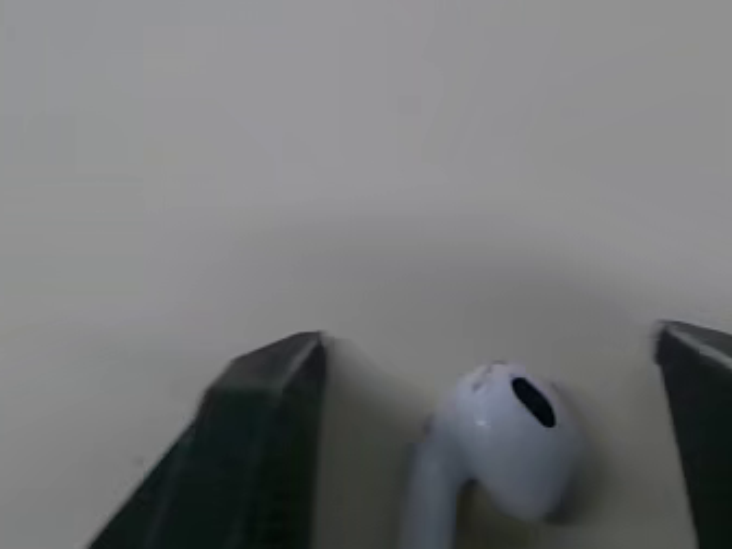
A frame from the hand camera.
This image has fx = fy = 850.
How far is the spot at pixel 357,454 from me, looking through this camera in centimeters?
Depth: 9.6 centimetres.
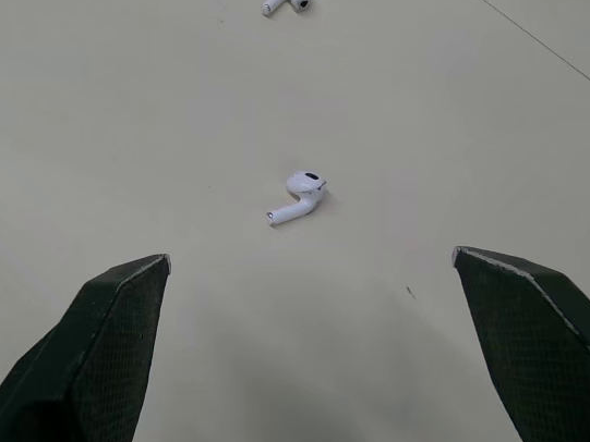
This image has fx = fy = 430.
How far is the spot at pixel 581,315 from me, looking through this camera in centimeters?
Depth: 6.6 centimetres.
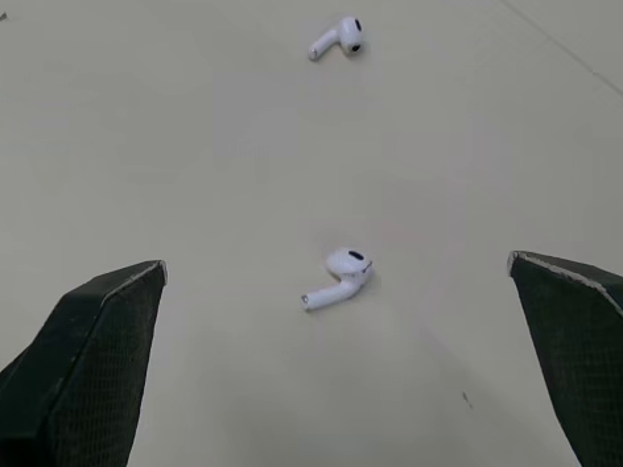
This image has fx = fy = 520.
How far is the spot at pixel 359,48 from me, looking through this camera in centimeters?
Depth: 24.9 centimetres.
